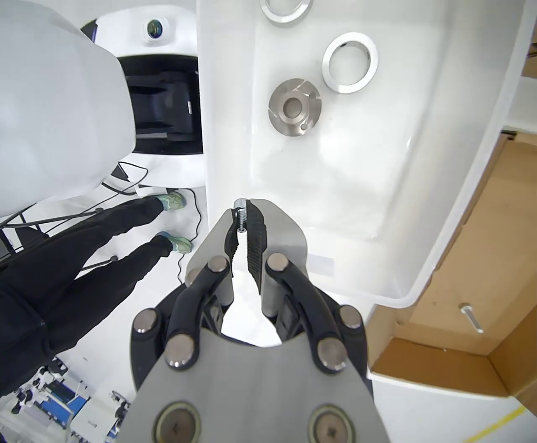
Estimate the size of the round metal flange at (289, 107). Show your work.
Physical size ~ 5.6 cm
Edges: (268, 107), (321, 107)
Apparent size = 321 - 268 = 53 px
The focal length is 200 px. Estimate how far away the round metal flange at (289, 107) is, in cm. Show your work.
Depth = focal length * physical size / apparent size = 200 * 5.6 / 53 = 21.1 cm
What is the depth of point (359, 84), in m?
0.190
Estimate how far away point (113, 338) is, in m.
2.414
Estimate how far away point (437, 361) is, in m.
0.276
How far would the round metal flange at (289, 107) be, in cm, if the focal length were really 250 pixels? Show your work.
Depth = focal length * physical size / apparent size = 250 * 5.6 / 53 = 26.4 cm
